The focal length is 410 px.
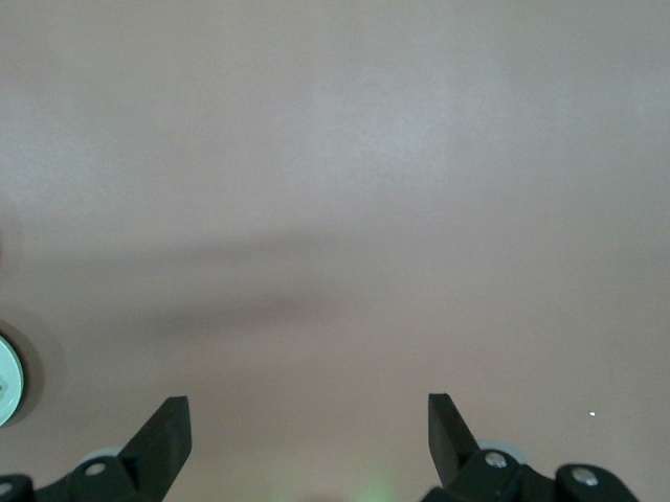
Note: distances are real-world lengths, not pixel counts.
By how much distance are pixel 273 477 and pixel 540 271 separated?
0.557 meters

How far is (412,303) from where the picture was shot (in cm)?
63.6

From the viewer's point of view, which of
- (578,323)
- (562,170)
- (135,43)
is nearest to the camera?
(135,43)

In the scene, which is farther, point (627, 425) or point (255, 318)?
point (627, 425)

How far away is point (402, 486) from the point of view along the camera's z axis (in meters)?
0.693

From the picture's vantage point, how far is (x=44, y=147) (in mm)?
580

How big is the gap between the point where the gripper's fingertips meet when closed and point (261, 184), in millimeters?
473

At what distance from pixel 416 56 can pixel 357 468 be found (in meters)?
0.659

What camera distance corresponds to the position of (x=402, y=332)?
0.644 m

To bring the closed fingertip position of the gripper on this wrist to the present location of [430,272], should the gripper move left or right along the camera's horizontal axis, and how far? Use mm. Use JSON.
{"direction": "right", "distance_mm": 155}

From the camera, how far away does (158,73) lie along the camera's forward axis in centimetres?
56.6

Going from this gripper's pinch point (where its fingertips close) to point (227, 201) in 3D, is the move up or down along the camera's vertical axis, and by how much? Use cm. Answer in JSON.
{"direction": "up", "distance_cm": 13.6}

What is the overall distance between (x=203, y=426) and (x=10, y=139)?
1.709 ft

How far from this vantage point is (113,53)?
56.0 centimetres

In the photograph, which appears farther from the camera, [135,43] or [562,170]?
[562,170]

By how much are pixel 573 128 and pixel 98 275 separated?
74.6cm

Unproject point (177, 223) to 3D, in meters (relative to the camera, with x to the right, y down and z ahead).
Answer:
(-0.239, -0.044, 0.604)

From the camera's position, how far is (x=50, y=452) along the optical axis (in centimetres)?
66.2

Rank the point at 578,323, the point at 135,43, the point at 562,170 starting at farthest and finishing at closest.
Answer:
the point at 578,323, the point at 562,170, the point at 135,43

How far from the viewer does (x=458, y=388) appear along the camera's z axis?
0.663 m

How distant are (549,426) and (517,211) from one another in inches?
14.62

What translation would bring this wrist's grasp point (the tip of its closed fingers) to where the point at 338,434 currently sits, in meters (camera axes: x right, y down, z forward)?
(0.013, 0.244, 0.509)

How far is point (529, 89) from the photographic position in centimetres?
58.1

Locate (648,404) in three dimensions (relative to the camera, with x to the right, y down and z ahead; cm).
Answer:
(52.3, 25.5, 67.6)

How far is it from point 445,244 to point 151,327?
475 millimetres

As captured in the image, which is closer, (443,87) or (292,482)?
(443,87)

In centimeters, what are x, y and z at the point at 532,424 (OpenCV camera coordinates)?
(32.8, 28.9, 67.7)
